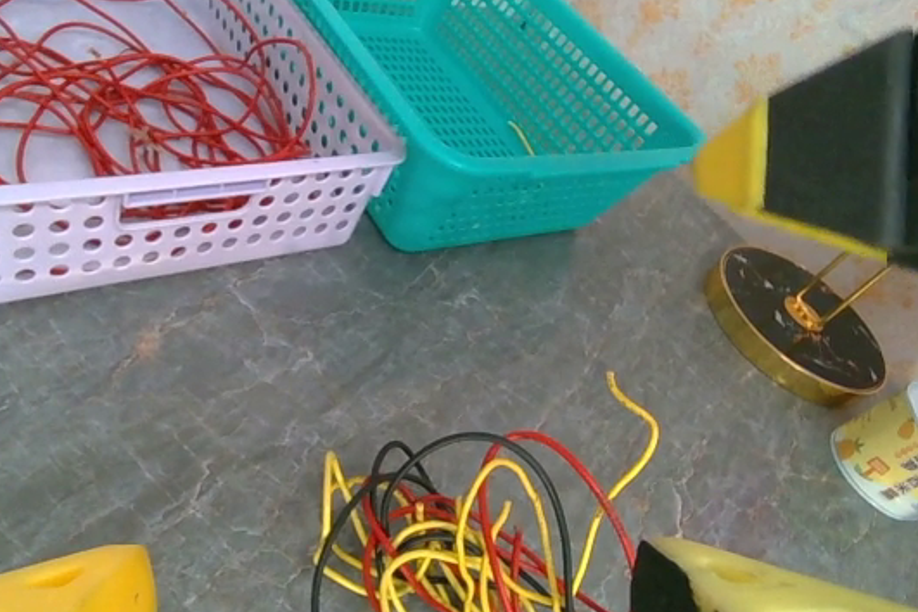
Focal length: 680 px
I need to center on the white basket at pixel (40, 237). Shift left or right?
left
tcp to the white basket at pixel (40, 237) along the approach axis, how far
I need it in meters. Digits only.
0.22
